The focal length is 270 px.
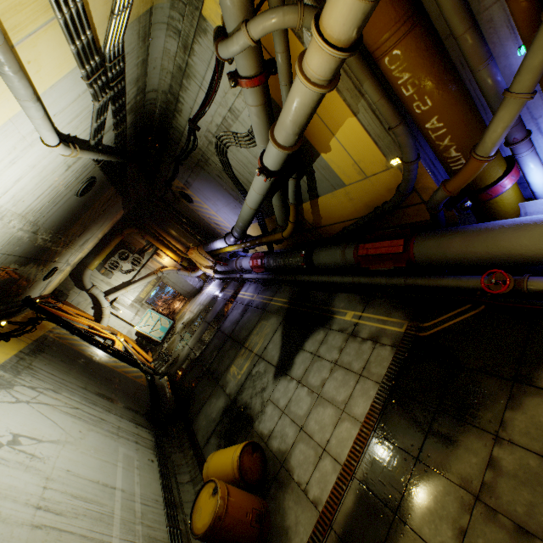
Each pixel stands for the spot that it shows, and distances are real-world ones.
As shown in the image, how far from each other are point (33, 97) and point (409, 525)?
7.59 m

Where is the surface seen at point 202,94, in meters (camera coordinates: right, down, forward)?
(-1.75, -4.49, 6.89)

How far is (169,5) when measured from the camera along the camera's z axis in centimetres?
518

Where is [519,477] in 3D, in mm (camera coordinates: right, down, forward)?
(2769, 2296, 3029)

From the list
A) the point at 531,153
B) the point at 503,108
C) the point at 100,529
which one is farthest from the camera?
the point at 100,529

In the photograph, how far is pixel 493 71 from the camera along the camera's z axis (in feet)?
11.7

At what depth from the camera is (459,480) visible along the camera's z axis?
337cm

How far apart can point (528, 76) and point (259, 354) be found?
8.05 metres

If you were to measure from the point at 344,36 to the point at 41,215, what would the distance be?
854 centimetres

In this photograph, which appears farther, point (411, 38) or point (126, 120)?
point (126, 120)

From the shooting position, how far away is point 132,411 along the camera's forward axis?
8.91 metres

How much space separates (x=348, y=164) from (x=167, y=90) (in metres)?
5.46

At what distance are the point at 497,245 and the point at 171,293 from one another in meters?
27.4

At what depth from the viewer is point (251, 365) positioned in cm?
854

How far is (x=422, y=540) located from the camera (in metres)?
3.29

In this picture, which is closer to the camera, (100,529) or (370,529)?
(370,529)

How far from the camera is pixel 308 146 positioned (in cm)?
634

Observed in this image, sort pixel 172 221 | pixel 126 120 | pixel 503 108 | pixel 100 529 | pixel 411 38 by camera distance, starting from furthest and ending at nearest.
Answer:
pixel 172 221
pixel 126 120
pixel 100 529
pixel 411 38
pixel 503 108

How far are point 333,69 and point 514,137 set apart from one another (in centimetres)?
292

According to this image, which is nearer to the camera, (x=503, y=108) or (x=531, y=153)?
(x=503, y=108)

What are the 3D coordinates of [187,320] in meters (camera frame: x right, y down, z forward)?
(-5.37, 3.14, 17.45)

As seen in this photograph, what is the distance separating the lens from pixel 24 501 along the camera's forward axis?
13.3 feet

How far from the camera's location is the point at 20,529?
370 centimetres
